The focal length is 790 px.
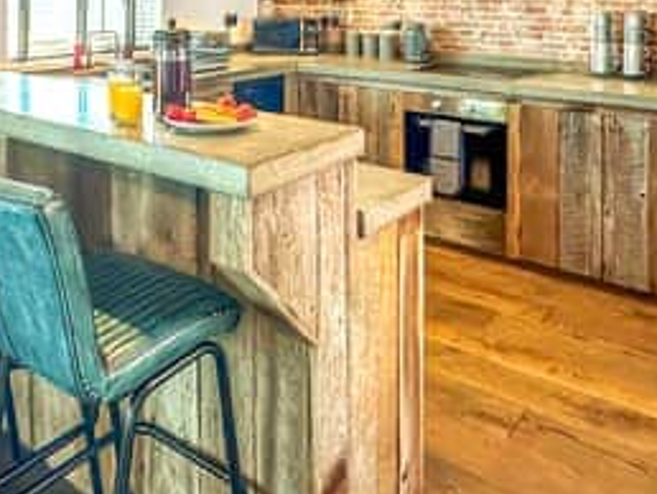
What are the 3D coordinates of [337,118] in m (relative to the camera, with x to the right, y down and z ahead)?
(0.05, -0.85, 5.08)

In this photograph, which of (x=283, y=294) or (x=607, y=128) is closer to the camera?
(x=283, y=294)

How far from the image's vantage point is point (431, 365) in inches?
131

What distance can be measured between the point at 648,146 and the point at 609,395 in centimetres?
140

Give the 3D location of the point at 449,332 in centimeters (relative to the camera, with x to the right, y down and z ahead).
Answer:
(51, 35, 364)

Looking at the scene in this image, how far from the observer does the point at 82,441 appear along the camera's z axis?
238 centimetres

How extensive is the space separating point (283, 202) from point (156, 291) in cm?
39

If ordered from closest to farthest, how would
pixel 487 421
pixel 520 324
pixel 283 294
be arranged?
pixel 283 294, pixel 487 421, pixel 520 324

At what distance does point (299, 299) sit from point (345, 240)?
204 mm

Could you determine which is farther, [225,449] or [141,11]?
[141,11]

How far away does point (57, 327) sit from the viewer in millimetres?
1443

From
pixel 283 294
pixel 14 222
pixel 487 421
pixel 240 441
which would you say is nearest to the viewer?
pixel 14 222

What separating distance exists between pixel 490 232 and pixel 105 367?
3.36 meters

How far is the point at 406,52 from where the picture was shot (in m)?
5.24

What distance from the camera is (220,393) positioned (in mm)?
1803

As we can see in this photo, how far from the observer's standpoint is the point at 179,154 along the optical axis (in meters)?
1.50

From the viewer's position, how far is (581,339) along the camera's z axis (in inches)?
143

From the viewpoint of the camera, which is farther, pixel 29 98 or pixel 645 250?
pixel 645 250

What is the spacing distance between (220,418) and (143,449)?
35cm

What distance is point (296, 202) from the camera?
65.5 inches

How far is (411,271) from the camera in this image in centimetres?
217

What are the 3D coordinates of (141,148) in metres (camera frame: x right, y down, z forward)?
(-0.38, -0.20, 1.55)

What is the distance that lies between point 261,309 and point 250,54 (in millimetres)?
3839
